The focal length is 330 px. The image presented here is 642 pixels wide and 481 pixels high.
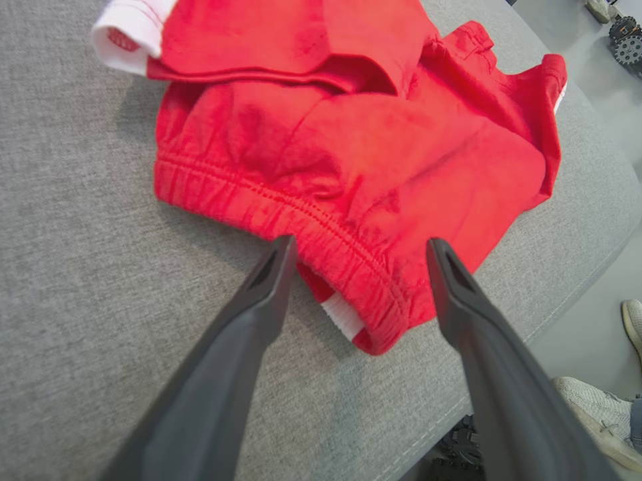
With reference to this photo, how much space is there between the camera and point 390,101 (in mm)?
128

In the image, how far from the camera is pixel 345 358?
0.458 ft

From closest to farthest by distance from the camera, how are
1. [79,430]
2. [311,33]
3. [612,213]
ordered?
[79,430], [311,33], [612,213]

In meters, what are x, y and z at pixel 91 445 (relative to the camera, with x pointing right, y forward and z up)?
(-0.068, 0.100, -0.061)

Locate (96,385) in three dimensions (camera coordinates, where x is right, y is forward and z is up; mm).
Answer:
(-68, 104, -44)

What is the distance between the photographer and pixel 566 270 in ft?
0.78

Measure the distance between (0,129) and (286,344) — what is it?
125mm

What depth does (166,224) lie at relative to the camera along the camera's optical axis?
0.12m

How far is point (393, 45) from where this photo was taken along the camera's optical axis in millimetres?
141

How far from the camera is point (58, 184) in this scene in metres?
0.12

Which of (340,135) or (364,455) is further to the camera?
(364,455)

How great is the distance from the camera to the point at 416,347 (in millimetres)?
157

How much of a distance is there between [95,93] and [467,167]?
6.66 inches

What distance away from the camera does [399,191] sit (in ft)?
0.40

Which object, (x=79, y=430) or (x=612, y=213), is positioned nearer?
(x=79, y=430)

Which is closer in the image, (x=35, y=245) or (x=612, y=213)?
(x=35, y=245)

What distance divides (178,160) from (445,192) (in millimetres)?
112

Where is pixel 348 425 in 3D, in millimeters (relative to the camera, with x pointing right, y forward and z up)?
(12, 135, -77)

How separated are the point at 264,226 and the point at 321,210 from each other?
0.02m

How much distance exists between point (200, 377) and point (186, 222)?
0.08 meters

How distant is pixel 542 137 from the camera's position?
22.5 centimetres

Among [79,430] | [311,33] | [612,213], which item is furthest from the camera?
[612,213]

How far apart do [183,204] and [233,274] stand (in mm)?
31
